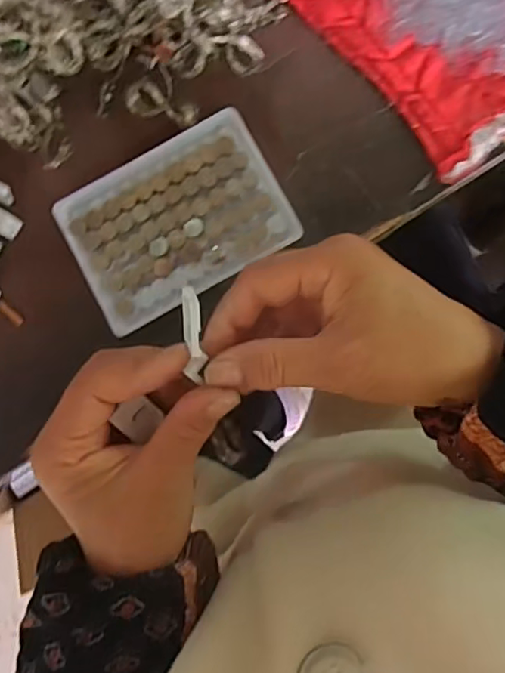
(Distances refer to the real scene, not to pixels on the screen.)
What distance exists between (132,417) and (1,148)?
21.1 centimetres

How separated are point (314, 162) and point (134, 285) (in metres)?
0.137

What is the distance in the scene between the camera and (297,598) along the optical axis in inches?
10.14

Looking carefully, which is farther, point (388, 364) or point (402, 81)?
point (402, 81)

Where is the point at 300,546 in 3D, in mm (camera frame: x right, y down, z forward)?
(23, 100, 288)

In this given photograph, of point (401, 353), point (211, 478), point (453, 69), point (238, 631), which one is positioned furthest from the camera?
point (211, 478)

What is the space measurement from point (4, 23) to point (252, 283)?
0.651 feet

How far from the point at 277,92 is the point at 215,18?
0.059m

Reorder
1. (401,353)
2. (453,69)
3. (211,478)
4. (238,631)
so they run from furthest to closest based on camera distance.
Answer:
(211,478)
(453,69)
(238,631)
(401,353)

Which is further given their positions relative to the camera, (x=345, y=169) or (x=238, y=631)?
(x=345, y=169)

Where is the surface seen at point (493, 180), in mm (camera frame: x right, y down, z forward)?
(425, -277, 990)

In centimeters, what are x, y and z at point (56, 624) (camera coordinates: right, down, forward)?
(-8.8, 12.8, 27.2)

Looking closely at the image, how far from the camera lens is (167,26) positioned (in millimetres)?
317

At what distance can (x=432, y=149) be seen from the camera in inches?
13.44

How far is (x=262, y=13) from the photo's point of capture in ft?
1.099

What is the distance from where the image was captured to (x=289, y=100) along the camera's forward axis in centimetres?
35.7

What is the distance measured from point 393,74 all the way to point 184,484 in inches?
10.54

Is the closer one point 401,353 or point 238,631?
point 401,353

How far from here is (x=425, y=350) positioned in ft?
0.770

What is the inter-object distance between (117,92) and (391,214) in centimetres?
19.1

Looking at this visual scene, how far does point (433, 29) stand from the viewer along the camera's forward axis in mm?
340

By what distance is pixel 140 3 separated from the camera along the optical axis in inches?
11.93

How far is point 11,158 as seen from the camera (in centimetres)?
36.3
